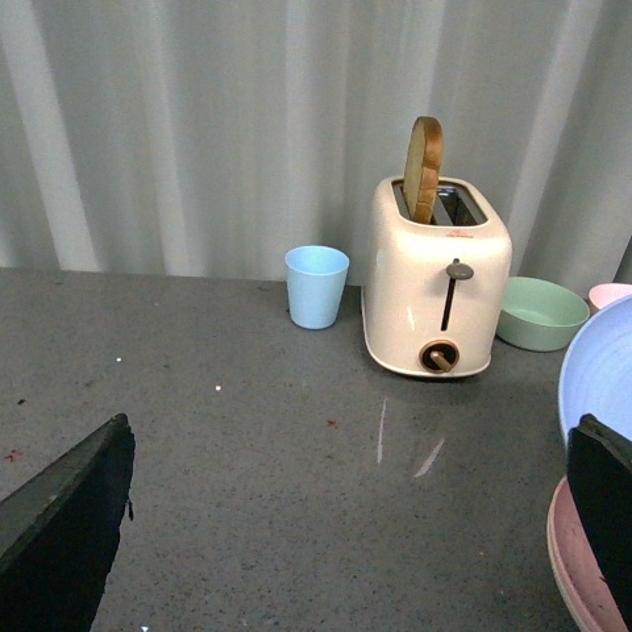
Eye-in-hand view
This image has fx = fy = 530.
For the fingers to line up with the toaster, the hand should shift 12 centimetres right.
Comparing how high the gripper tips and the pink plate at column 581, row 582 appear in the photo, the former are higher.
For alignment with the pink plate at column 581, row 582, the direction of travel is right.
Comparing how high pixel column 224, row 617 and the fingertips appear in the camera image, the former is lower.
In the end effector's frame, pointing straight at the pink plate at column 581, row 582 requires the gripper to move down.
